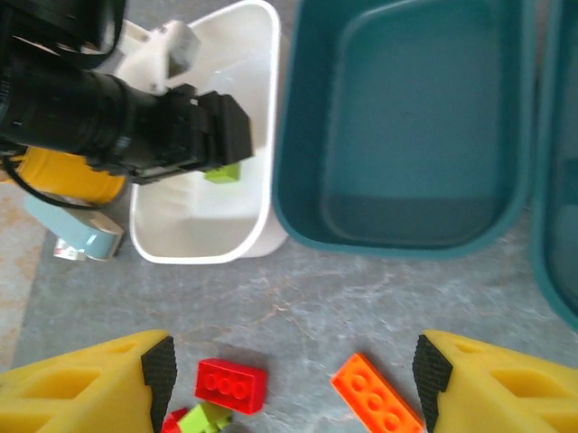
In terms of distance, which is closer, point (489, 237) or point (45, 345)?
point (489, 237)

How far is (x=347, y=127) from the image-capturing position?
31.7cm

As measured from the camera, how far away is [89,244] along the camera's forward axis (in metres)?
0.413

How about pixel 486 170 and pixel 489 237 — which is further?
pixel 486 170

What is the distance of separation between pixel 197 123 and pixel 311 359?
8.25 inches

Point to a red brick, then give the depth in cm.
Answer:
(231,385), 30.2 cm

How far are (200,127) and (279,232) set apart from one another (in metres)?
0.105

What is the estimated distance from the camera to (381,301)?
27.5 cm

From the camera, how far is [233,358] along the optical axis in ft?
1.086

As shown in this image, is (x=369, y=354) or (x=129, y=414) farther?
(x=369, y=354)

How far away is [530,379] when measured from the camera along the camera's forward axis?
70mm

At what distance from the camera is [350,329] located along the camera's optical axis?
28.2 cm

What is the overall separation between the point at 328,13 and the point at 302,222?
192 millimetres

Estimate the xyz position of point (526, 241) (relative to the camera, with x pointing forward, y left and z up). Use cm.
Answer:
(23.5, -15.7, -1.9)

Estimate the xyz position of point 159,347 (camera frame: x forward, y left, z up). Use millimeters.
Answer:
(84, 32, -32)

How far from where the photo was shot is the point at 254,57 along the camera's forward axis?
0.377 meters

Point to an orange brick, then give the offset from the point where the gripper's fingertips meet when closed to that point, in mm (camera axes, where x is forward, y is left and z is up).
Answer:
(375, 397), offset (160, -59, -98)

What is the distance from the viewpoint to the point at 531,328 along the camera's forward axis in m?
0.224

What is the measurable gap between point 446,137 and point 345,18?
0.150 meters
